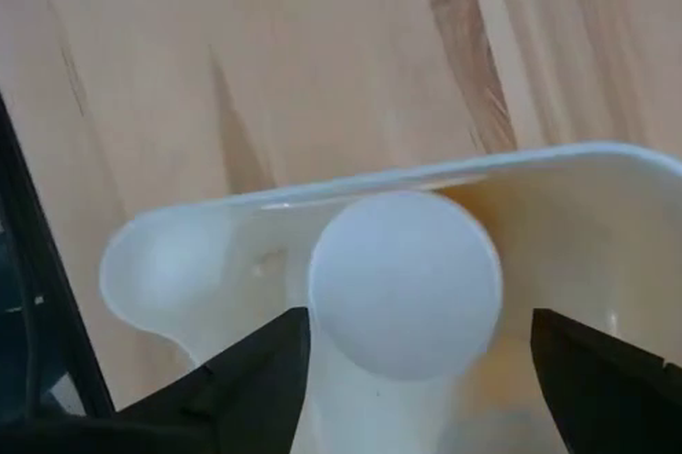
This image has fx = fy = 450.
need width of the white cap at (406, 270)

My estimate is 43 mm.

